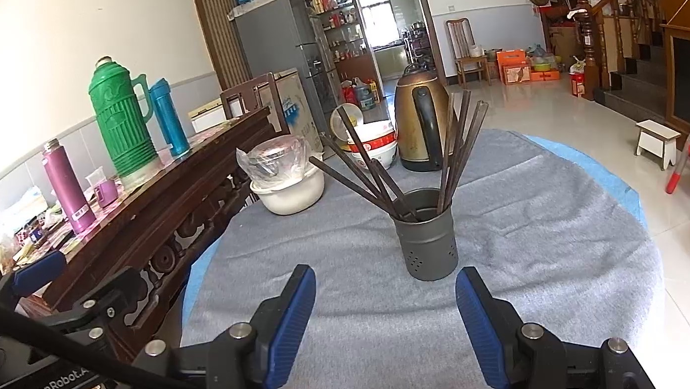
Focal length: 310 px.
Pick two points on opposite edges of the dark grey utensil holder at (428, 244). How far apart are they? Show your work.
Actual size ~ 12.3 cm
Opposite edges: (419, 189), (432, 280)
Size in the image = sqrt((432 - 419)**2 + (280 - 189)**2) = 92 px
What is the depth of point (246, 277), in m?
0.496
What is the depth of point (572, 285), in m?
0.301
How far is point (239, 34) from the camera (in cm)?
264.6
